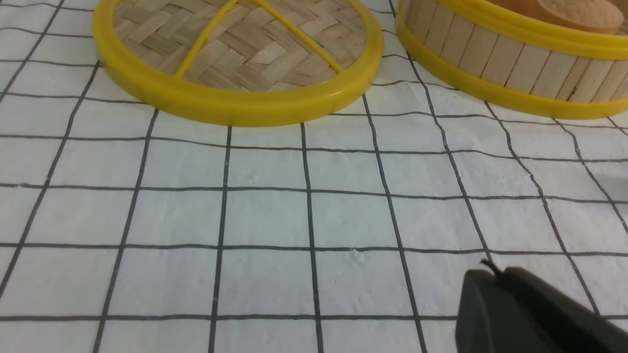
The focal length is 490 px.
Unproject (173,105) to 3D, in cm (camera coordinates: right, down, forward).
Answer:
(-8.8, -4.4, 30.6)

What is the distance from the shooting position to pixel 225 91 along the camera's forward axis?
0.304 meters

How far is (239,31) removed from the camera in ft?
1.103

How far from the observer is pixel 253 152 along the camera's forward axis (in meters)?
0.295

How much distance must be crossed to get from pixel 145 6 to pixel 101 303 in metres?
0.227

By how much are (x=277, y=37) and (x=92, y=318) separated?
0.216 meters

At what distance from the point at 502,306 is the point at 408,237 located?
0.539ft

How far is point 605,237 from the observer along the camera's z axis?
280mm

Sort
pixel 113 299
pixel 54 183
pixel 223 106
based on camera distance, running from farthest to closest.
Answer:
1. pixel 223 106
2. pixel 54 183
3. pixel 113 299

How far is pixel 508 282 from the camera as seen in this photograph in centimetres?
10.7

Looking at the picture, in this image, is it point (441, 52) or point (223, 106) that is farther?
point (441, 52)

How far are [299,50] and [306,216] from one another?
0.131 metres

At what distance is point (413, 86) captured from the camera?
1.209 feet

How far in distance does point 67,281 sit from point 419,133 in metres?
0.225

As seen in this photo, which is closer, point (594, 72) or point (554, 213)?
point (554, 213)

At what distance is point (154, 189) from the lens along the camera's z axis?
0.869 ft

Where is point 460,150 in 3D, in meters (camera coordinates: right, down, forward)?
(0.095, -0.017, 0.320)

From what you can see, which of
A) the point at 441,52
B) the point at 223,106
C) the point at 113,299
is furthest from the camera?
the point at 441,52

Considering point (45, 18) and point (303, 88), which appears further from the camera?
point (45, 18)

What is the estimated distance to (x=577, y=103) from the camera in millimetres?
356

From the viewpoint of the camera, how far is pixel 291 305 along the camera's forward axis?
8.85 inches

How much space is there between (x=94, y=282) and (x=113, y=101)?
137 millimetres

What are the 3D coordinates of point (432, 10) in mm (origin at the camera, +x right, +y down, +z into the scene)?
(89, -124, 371)
